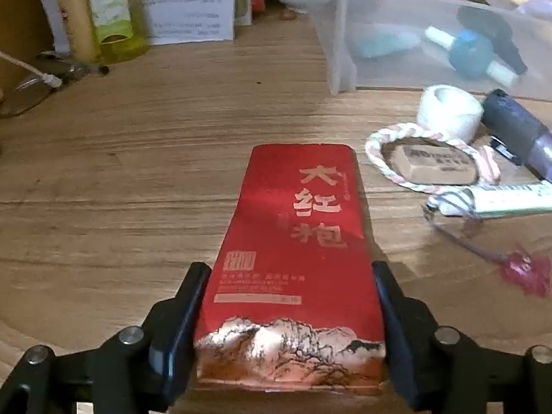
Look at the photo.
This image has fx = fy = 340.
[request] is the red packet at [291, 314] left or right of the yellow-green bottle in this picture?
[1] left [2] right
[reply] 2
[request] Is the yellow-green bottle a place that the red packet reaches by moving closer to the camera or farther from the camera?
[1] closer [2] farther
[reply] 2
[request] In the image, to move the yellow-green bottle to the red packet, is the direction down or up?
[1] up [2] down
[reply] 2
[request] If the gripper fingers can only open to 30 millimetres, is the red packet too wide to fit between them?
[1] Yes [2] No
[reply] 1
